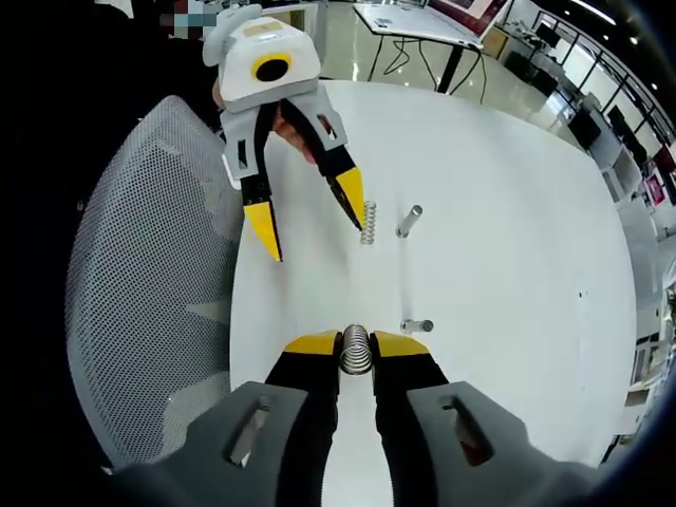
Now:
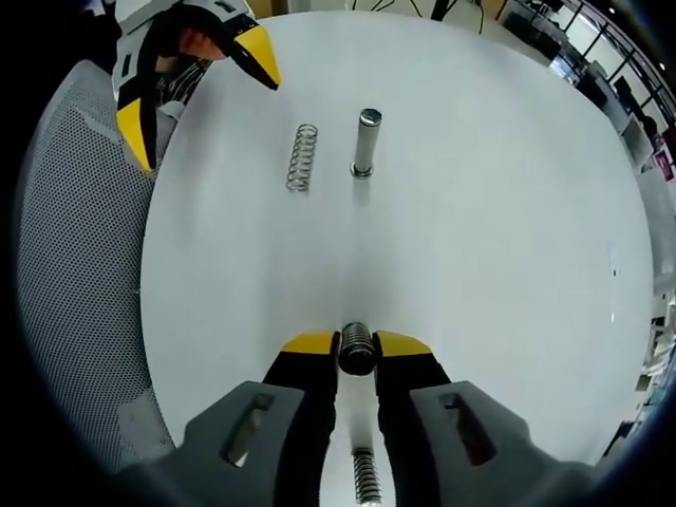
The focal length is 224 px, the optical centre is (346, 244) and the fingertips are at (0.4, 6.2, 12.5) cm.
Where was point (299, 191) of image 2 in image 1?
[368, 244]
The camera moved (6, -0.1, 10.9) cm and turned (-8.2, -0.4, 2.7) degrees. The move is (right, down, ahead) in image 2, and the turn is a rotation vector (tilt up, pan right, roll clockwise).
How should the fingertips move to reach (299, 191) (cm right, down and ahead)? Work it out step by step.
Match in image 1: (368, 244)
Lens distortion: small
Without the rotation = (368, 244) rotated by (8.2, 0.4, -2.7) degrees = (369, 211)
Shift in x = 369 - 299 = 70 px
Pixels from centre = 369 - 346 = 23 px
Depth = (focal length * move right - pixels from centre * move ahead) / shift = (224 * 6 - 23 * 10.9) / 70 = (1344 - 250.7) / 70 = 1093.3 / 70 = 15.6 cm
Right of the camera: about -3.4 cm
Down from the camera: about -3.8 cm
Offset = (right, down, depth) - fingertips = (-3.4, -3.8, 15.6) - (0.4, 6.2, 12.5) = (-3.8, -10.0, 3.1) cm
Between the fingers? no
